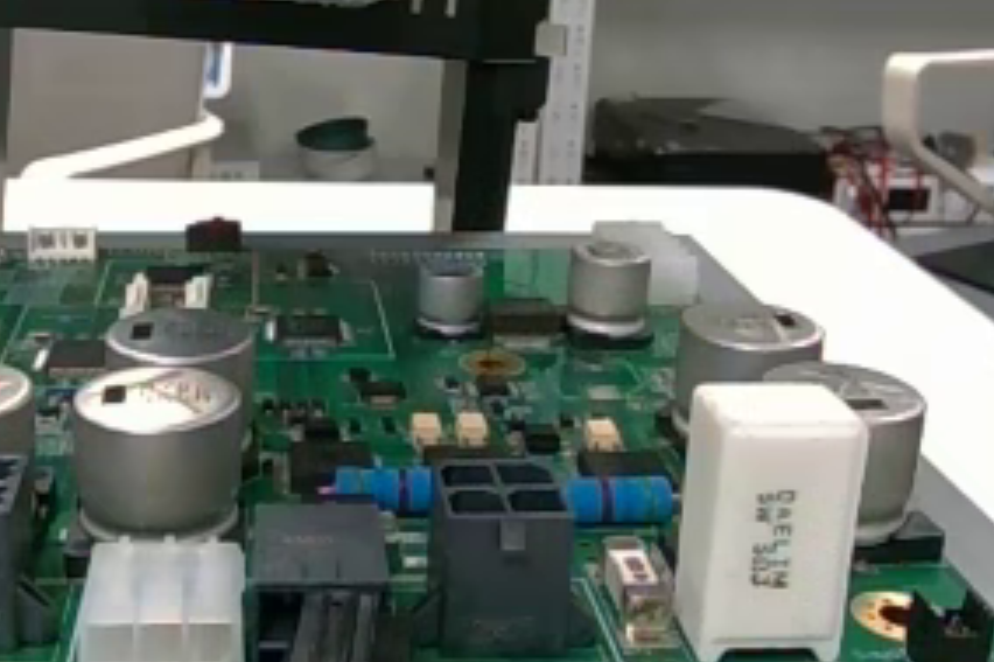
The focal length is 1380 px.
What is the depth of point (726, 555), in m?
0.13
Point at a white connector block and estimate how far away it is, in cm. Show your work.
Location: (141, 625)
Edges: (75, 626), (243, 626)
Span in the image = 243 − 75 = 168 px
Physical span ≈ 1.5 cm
Distance from the camera = focal length × physical span / span in the image = 1380 × 1.5 / 168 = 12.3 cm
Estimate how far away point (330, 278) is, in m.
0.24
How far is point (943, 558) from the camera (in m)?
0.15
